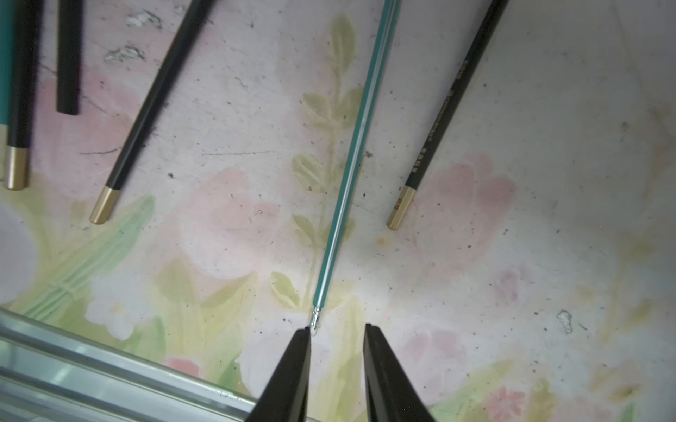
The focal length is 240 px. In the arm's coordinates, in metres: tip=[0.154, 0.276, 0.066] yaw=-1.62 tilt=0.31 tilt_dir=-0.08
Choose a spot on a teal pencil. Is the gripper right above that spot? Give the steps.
Teal pencil: pixel (351, 164)
Going straight down, the gripper lands at: (335, 278)
Offset right in the image ≈ 0.008 m
Offset up in the image ≈ 0.066 m
Image right, in the arm's axes = (cos(yaw), sin(yaw)) = (cos(-1.62), sin(-1.62)) = (-0.049, -0.999)
Image up, in the arm's axes = (-sin(yaw), cos(yaw)) = (0.999, -0.049)
Move = offset right × image right + offset up × image up = 0.008 × (-0.049, -0.999) + 0.066 × (0.999, -0.049) = (0.066, -0.011) m
Goal = tip + move = (0.154, 0.276) + (0.066, -0.011) = (0.220, 0.265) m
Length of the move = √(0.066² + (-0.011)²) = 0.067 m
Lined up (within 0.02 m)? 0.067 ≥ 0.02, so no
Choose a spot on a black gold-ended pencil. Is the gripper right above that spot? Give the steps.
Black gold-ended pencil: pixel (438, 120)
Going straight down, the gripper lands at: (335, 278)
Offset right in the image ≈ 0.054 m
Offset up in the image ≈ 0.088 m
Image right, in the arm's axes = (cos(yaw), sin(yaw)) = (cos(-1.62), sin(-1.62)) = (-0.049, -0.999)
Image up, in the arm's axes = (-sin(yaw), cos(yaw)) = (0.999, -0.049)
Move = offset right × image right + offset up × image up = 0.054 × (-0.049, -0.999) + 0.088 × (0.999, -0.049) = (0.085, -0.058) m
Goal = tip + move = (0.154, 0.276) + (0.085, -0.058) = (0.239, 0.218) m
Length of the move = √(0.085² + (-0.058)²) = 0.103 m
Lined up (within 0.02 m)? 0.103 ≥ 0.02, so no
